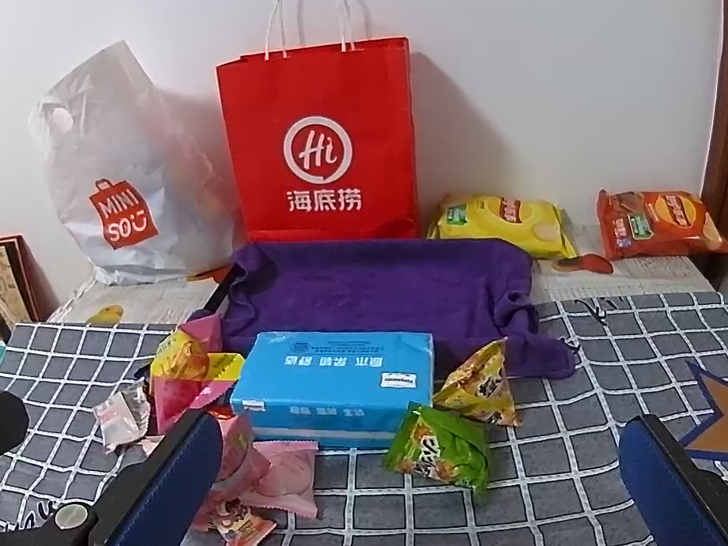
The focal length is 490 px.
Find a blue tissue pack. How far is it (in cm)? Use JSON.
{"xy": [341, 390], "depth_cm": 35.1}
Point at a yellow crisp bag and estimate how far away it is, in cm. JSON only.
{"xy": [526, 223], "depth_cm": 62.8}
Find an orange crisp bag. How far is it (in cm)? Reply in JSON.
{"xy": [671, 223], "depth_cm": 61.9}
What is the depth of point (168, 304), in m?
0.561
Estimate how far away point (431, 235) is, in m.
0.617
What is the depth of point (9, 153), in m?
0.633
